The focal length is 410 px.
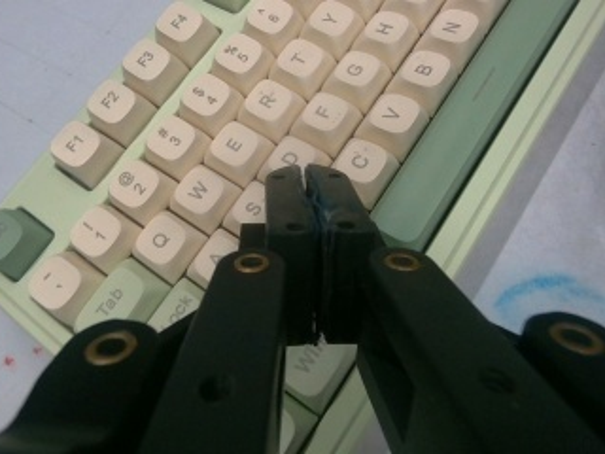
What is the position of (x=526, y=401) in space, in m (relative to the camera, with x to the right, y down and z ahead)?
(0.027, 0.021, 0.049)

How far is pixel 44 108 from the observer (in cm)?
19.3

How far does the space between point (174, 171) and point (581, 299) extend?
0.133 m

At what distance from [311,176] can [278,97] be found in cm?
4.3

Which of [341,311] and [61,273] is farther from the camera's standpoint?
[61,273]

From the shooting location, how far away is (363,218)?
8.7 centimetres

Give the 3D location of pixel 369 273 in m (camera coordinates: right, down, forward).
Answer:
(0.012, 0.009, 0.077)

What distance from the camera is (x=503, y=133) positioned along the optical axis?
127 millimetres

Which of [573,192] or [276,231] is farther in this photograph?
[573,192]

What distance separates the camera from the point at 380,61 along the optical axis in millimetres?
133

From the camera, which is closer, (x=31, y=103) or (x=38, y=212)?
(x=38, y=212)

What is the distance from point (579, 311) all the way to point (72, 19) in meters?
0.263

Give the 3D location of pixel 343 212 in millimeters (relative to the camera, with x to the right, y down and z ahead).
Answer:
(9, -3, 88)

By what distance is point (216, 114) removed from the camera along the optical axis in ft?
0.437

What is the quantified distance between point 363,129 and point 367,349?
0.072 metres

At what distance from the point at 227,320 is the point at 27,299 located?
3.90 inches

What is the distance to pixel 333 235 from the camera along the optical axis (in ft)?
0.269

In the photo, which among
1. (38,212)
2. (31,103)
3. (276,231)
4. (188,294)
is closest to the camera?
(276,231)

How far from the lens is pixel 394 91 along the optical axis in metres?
0.132

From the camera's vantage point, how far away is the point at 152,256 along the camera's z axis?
0.393 ft

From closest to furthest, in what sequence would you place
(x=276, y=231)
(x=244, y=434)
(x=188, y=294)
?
(x=244, y=434) → (x=276, y=231) → (x=188, y=294)

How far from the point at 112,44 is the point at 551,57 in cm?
19.2

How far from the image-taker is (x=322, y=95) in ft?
0.434
